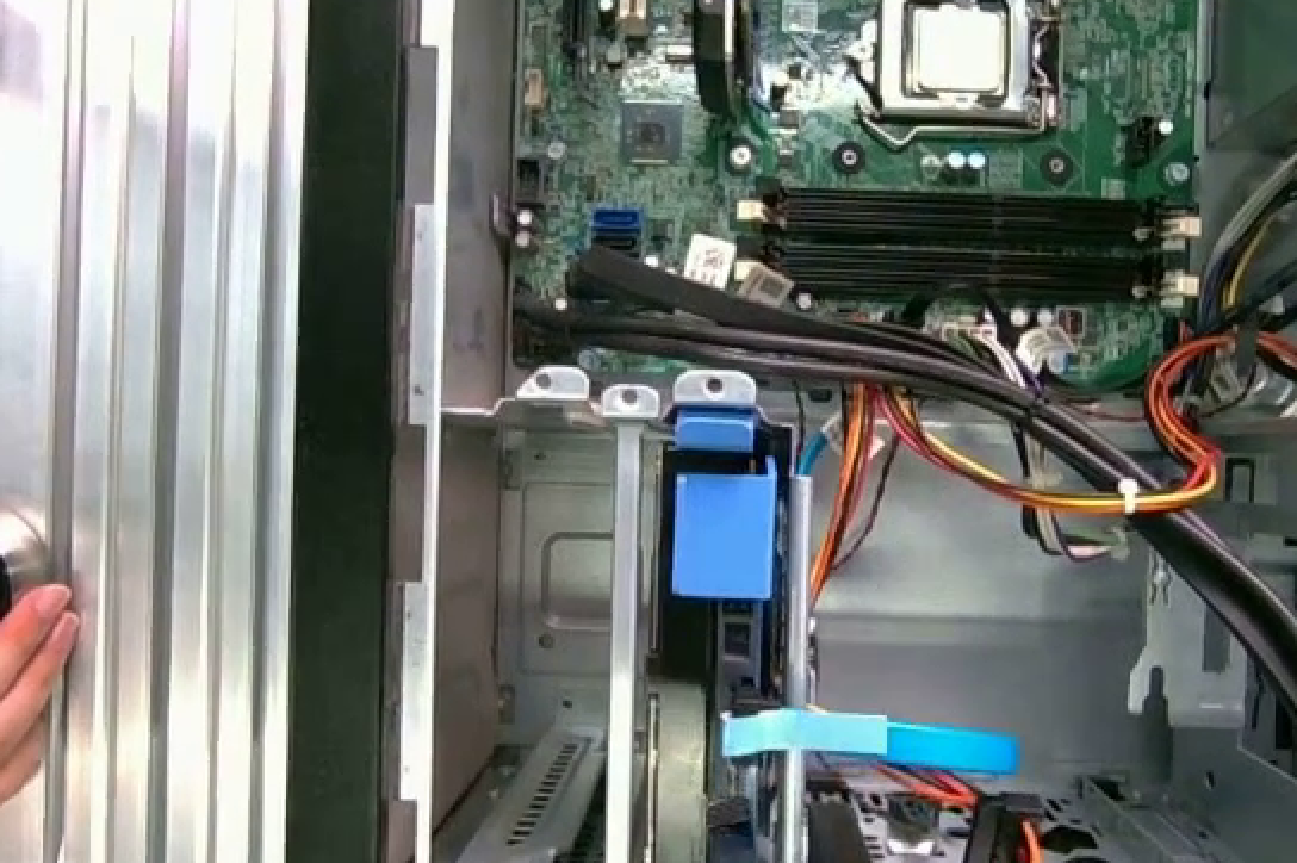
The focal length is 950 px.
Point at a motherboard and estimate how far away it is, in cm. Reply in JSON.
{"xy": [838, 98], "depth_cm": 33.9}
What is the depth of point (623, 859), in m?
0.203
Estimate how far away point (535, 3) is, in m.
0.339
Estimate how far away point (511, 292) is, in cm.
34.1
